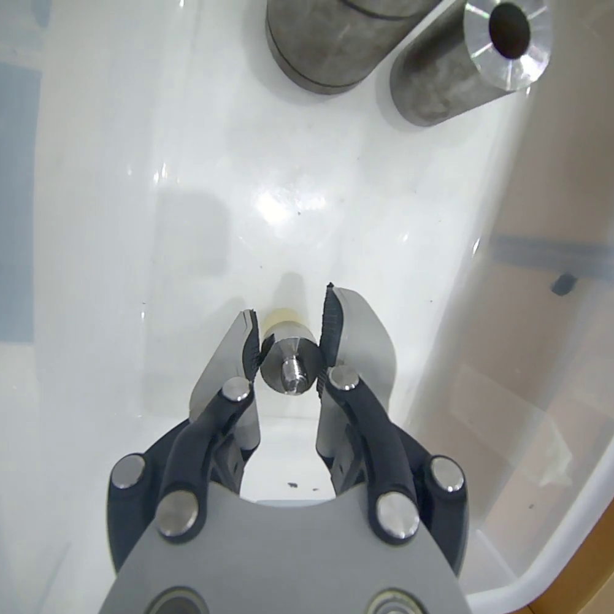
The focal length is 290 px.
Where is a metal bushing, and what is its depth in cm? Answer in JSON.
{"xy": [470, 58], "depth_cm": 8.8}
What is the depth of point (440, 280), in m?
0.170
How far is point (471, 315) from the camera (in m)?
0.165
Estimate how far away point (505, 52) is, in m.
0.094
